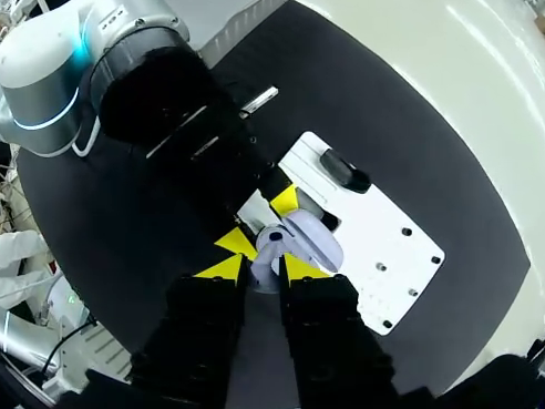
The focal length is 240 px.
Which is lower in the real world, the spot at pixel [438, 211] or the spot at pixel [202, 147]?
The spot at pixel [438, 211]
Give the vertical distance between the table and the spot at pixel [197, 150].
14.3 cm
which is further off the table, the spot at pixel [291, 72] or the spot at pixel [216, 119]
The spot at pixel [216, 119]
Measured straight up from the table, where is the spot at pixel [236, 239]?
14.2 cm
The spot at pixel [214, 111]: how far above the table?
15.0 cm
